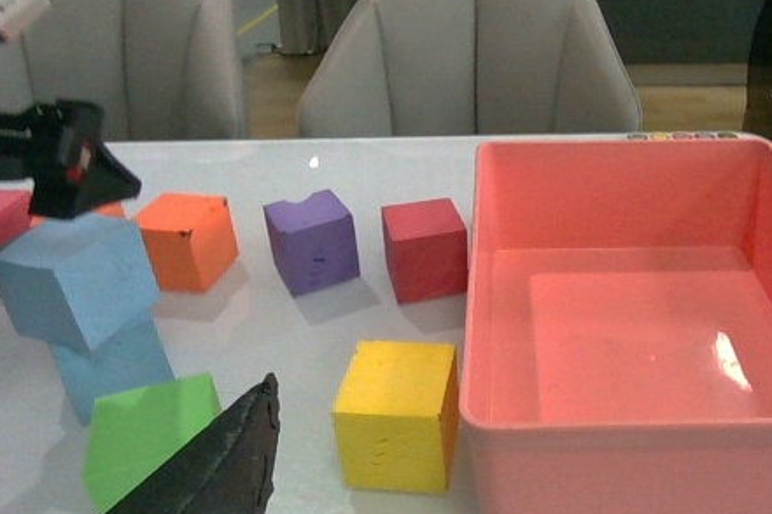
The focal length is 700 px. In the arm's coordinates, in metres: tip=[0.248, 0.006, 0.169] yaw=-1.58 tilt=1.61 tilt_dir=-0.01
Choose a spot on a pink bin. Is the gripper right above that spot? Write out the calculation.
Pink bin: pixel (709, 465)
Spot straight below the gripper: below the picture
Gap right in the picture ~ 0.091 m
Gap up in the picture ~ 0.156 m
Picture right, in the arm's axes = (cos(yaw), sin(yaw)) = (cos(-1.58), sin(-1.58)) = (-0.009, -1.000)
Picture up, in the arm's axes = (-sin(yaw), cos(yaw)) = (1.000, -0.009)
Move = gap right * picture right + gap up * picture up = 0.091 * (-0.009, -1.000) + 0.156 * (1.000, -0.009) = (0.155, -0.092) m
Goal = tip + move = (0.248, 0.006) + (0.155, -0.092) = (0.403, -0.086) m
Distance to move = sqrt(0.155**2 + (-0.092)**2) = 0.180 m
Lined up (within 0.02 m)? 0.180 >= 0.02, so no
